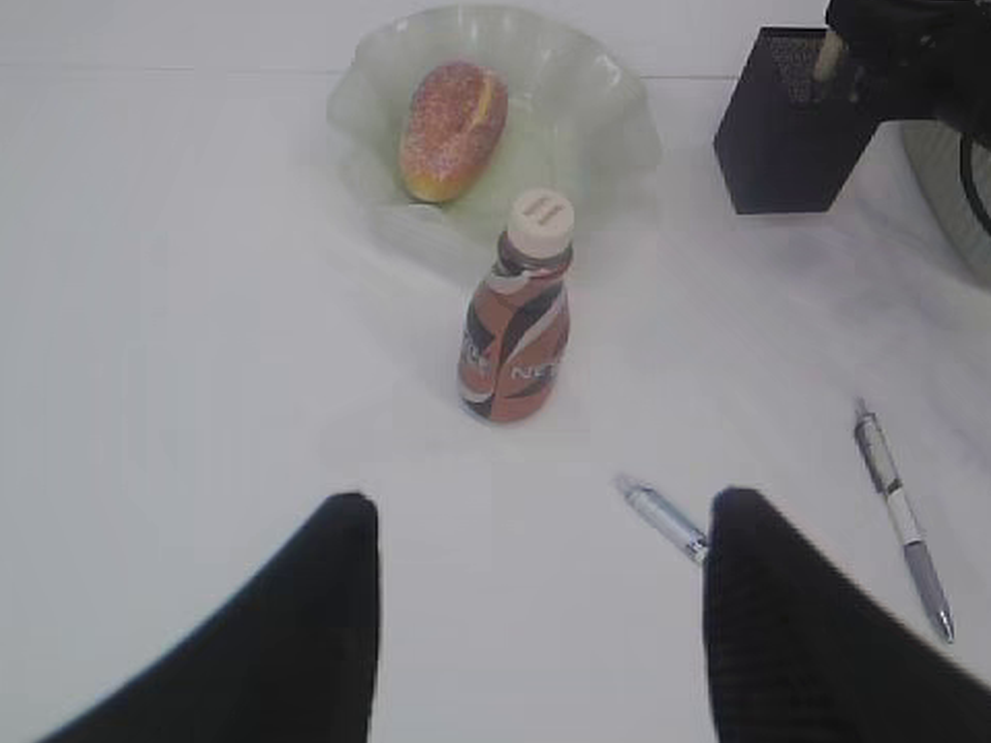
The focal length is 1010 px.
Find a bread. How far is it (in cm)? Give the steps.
Pixel: (457, 108)
Edge pixels: (429, 200), (474, 65)
Apparent size = √((474 − 429)² + (200 − 65)²) = 142 px
Actual size ≈ 9.6 cm
Distance from the camera = focal length × actual size ÷ apparent size = 1010 × 9.6 ÷ 142 = 68.3 cm
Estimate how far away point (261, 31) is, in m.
0.760
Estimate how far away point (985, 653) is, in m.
0.556
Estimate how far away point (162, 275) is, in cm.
62.6
